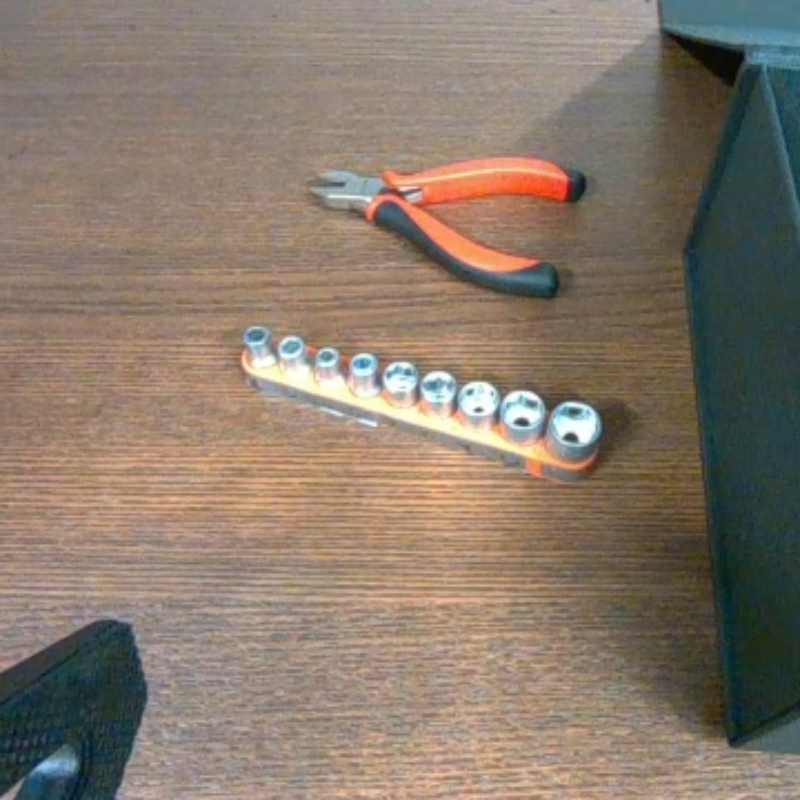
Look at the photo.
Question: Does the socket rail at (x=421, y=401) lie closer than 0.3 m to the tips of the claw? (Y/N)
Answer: Y

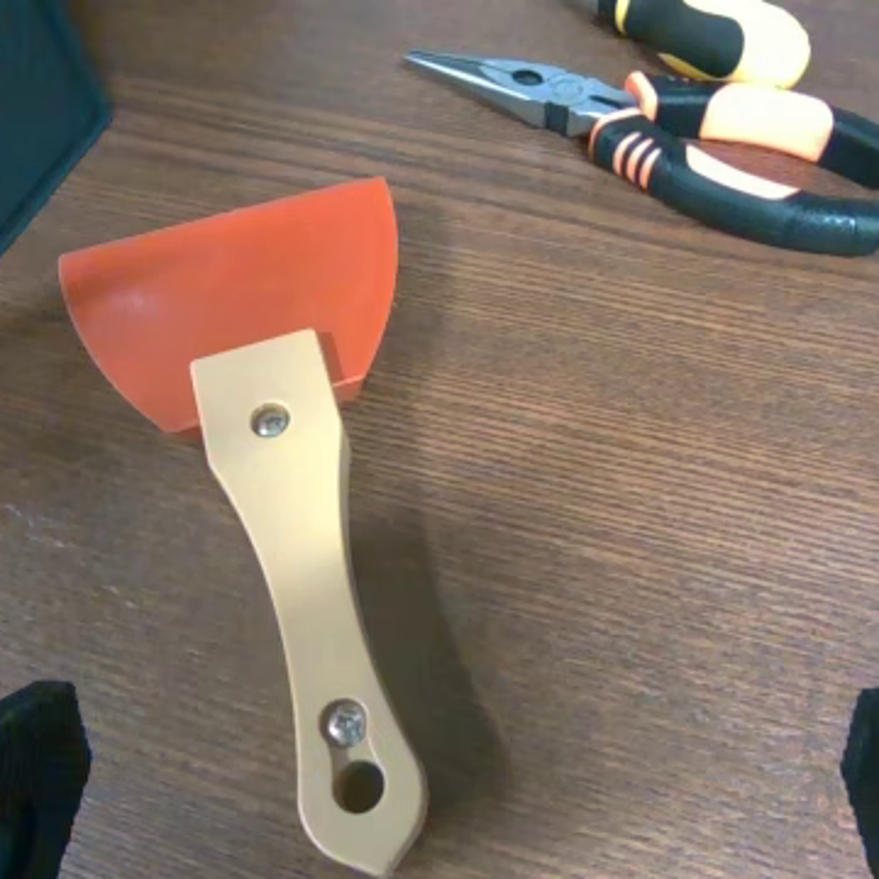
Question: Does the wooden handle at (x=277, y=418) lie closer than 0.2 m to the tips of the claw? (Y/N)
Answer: Y

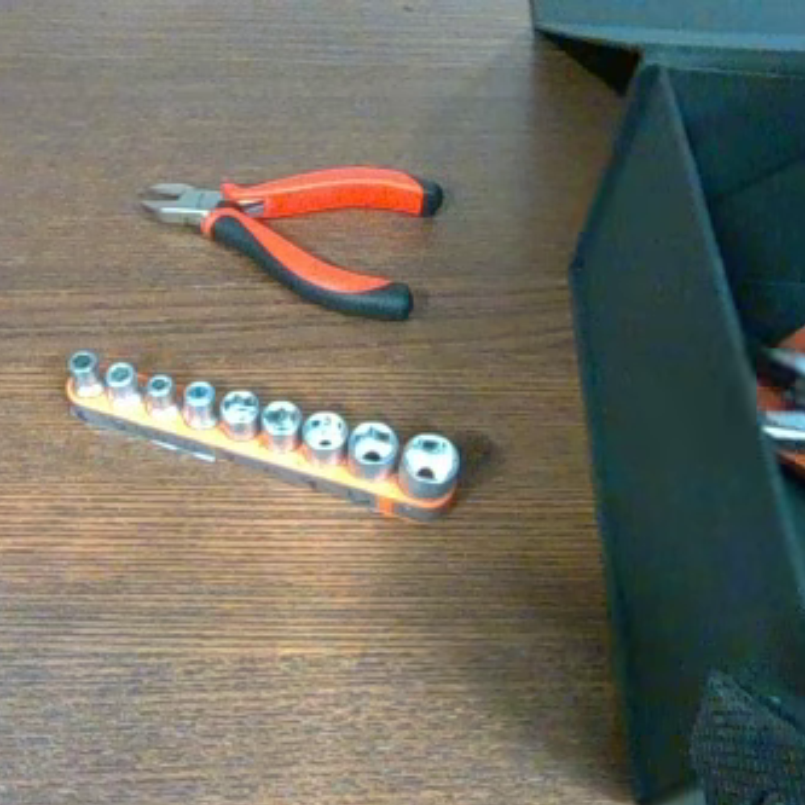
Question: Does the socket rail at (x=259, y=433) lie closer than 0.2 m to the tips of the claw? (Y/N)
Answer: Y

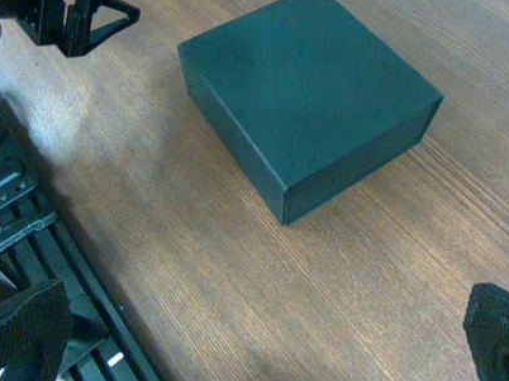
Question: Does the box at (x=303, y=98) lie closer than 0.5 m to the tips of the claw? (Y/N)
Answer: Y

